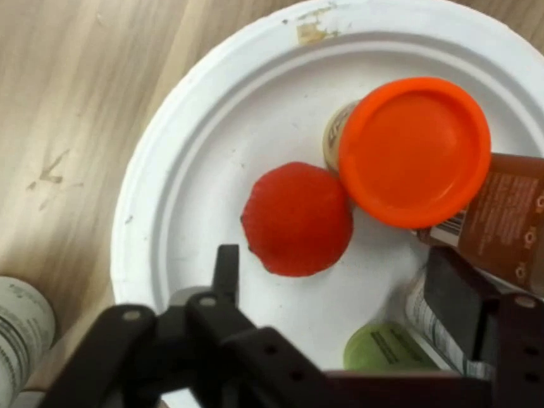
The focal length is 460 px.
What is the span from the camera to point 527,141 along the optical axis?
0.677ft

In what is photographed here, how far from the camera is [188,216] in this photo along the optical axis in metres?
0.202

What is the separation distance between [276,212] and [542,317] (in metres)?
0.089

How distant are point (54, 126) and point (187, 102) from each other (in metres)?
0.062

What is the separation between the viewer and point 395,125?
15.6 cm

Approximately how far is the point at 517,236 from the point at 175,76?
0.464 ft

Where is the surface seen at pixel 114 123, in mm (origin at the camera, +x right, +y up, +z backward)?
(-67, 35, -196)

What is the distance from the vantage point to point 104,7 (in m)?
0.186

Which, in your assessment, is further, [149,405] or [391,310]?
[391,310]

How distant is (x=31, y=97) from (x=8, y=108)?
1.1cm

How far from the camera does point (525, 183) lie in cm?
15.2

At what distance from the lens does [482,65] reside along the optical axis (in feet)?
0.631

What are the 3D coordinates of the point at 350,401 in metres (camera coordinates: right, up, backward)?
(0.013, -0.033, -0.078)

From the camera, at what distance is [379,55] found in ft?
0.629

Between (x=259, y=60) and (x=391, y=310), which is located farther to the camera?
(x=391, y=310)

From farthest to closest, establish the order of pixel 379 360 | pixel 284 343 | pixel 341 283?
pixel 341 283 → pixel 379 360 → pixel 284 343

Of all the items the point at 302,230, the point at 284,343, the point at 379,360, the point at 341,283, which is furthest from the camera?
the point at 341,283

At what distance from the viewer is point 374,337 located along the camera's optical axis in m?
0.216

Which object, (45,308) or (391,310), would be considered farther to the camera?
(391,310)

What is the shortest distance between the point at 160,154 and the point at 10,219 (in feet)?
0.259

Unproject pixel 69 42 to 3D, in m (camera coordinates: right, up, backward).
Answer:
(-0.083, 0.067, -0.187)

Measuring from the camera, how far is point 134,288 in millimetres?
189

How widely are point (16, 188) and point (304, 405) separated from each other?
0.171 meters
